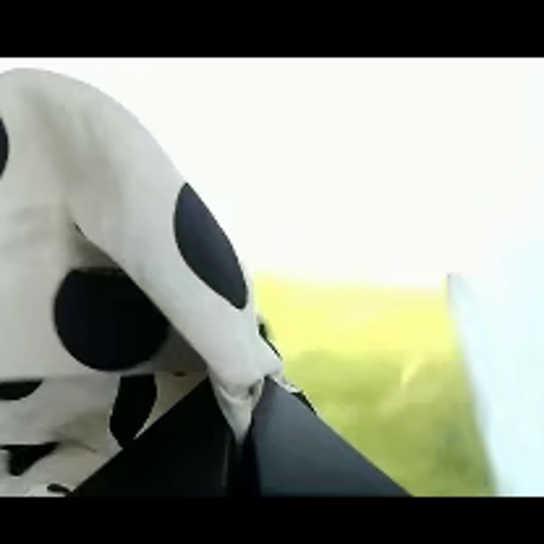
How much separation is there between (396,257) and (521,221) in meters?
0.098

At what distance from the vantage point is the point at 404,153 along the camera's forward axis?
1.512 ft

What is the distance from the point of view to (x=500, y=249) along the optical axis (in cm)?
45.8

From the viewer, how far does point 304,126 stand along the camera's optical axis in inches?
18.01

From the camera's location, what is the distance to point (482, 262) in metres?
0.455

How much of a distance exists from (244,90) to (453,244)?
7.62 inches

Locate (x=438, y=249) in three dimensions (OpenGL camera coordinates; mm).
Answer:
(123, 16, -454)

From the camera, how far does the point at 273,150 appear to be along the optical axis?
45.4 cm

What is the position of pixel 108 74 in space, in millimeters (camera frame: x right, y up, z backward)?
(-122, 147, -452)

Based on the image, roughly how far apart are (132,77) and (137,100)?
0.019m

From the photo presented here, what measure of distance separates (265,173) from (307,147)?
37 millimetres

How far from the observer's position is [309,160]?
45.6 centimetres

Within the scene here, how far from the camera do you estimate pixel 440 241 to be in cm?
45.6

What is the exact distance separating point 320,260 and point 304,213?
0.037 metres

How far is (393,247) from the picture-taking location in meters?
0.452

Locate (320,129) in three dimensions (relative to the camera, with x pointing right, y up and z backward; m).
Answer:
(0.036, 0.106, -0.458)

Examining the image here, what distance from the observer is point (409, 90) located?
18.16 inches

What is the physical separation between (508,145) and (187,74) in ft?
0.805
